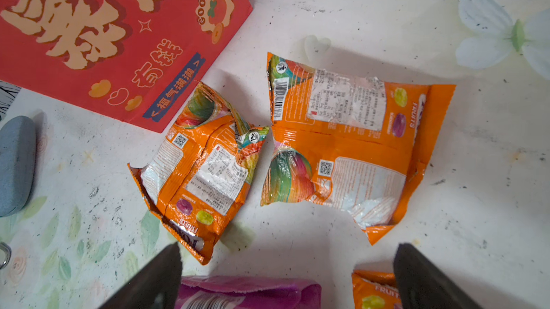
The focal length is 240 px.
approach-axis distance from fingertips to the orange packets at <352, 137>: 10.2 centimetres.
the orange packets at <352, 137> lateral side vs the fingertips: Right.
